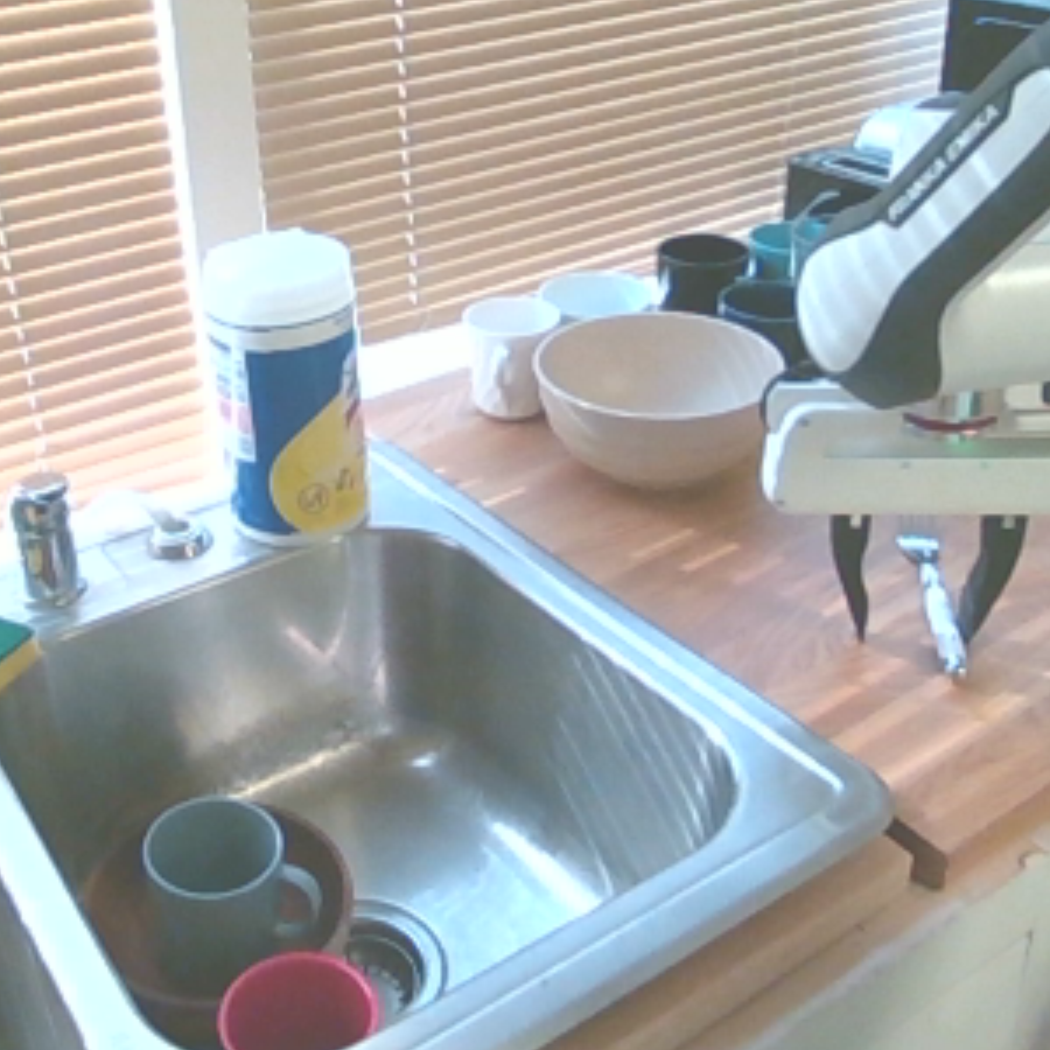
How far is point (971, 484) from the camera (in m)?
0.824
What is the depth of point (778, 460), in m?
0.832
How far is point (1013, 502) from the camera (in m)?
0.825
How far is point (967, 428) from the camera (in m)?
0.797
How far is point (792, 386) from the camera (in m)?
0.828
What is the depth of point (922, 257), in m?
0.615
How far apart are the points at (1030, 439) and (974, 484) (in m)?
0.041
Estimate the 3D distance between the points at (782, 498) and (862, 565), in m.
0.074
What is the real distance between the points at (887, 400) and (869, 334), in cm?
3.9
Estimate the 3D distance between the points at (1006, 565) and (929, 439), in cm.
10.5
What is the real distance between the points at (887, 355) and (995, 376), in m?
0.062
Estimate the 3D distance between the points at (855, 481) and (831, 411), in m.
0.050
